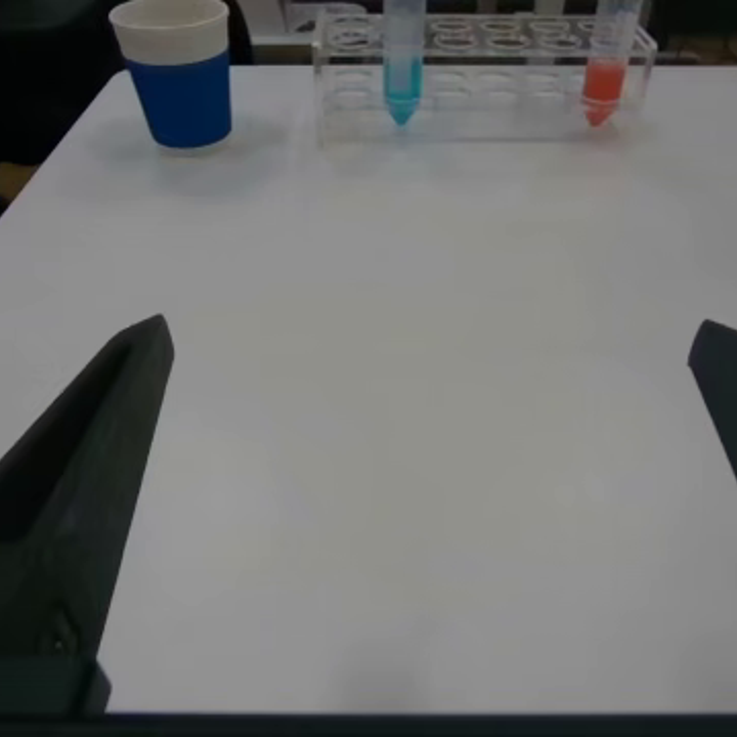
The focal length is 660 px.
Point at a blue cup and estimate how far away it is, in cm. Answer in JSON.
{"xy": [170, 31], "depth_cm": 41.2}
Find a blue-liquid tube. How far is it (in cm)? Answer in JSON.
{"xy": [398, 44], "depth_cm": 45.0}
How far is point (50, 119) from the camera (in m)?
0.97
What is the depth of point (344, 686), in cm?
21.5
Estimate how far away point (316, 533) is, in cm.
25.6
